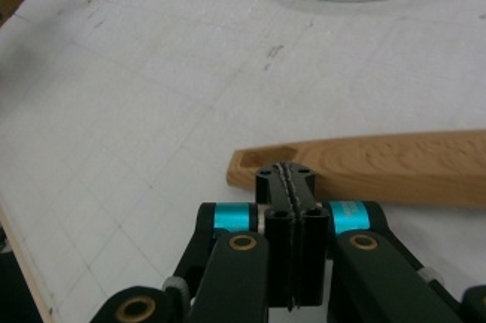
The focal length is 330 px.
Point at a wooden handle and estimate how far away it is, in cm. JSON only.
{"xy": [477, 167], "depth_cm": 8.4}
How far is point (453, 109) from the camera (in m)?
0.105
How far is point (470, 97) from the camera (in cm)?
10.4
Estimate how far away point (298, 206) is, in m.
0.076
